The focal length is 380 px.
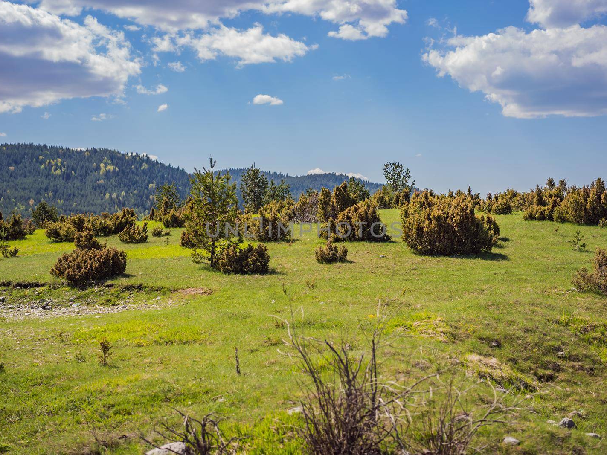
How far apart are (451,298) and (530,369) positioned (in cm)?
548

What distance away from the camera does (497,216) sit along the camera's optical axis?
36.1 meters

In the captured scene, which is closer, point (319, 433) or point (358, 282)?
point (319, 433)

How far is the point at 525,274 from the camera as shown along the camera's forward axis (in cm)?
1806

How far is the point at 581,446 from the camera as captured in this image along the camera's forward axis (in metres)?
6.01

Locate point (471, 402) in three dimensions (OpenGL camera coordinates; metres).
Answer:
(3.04, -3.17, -6.94)

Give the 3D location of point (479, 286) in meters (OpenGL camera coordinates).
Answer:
(7.57, -2.53, -16.48)

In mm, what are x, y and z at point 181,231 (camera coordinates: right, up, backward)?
(-11562, -412, -36450)

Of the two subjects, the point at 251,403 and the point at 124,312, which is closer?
the point at 251,403

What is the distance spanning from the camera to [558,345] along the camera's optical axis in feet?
34.0

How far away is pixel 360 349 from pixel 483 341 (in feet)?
11.6

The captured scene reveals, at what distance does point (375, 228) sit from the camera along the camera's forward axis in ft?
98.8

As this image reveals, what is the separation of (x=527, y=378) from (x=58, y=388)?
36.4ft

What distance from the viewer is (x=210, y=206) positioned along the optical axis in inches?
905

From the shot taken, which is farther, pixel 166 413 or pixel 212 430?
pixel 166 413

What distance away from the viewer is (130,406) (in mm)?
7795

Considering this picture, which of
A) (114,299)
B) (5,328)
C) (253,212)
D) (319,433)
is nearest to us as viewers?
(319,433)

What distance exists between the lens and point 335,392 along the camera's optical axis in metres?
4.66

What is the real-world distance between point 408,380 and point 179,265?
19996 millimetres

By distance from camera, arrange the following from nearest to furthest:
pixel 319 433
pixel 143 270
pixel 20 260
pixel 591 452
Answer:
pixel 319 433 → pixel 591 452 → pixel 143 270 → pixel 20 260

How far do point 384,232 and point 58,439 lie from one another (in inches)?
1006

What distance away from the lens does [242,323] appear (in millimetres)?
13293

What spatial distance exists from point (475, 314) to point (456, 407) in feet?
20.0
